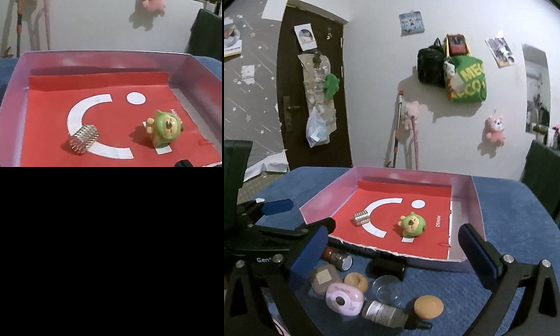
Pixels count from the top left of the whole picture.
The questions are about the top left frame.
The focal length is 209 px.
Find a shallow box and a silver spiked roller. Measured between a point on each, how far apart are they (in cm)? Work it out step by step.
Shallow box: pixel (6, 102), depth ≈ 22.6 cm
Silver spiked roller: pixel (84, 139), depth ≈ 24.2 cm
Difference in the image plane ≈ 9.8 cm
Depth difference = 24.2 - 22.6 = 1.6 cm
Distance = √(difference in the image plane² + depth difference²) = √(9.8² + 1.6²) = 9.9 cm
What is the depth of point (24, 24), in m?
1.286
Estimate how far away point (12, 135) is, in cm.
23.7
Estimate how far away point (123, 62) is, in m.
0.358
